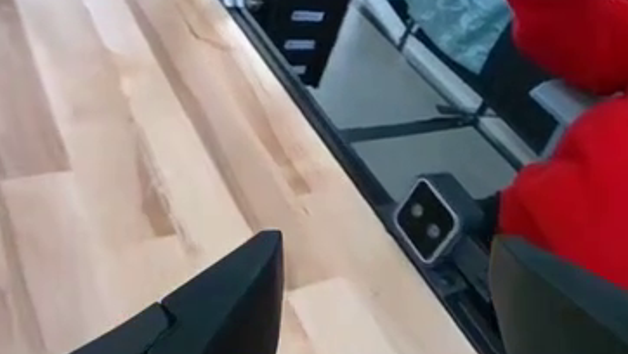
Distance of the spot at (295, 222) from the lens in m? Approximately 0.373m.
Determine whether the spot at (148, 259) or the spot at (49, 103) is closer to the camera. The spot at (148, 259).
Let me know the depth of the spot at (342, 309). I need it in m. Approximately 0.332m.
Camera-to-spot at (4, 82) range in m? Approximately 0.389m.
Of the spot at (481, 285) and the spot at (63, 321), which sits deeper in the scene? The spot at (481, 285).
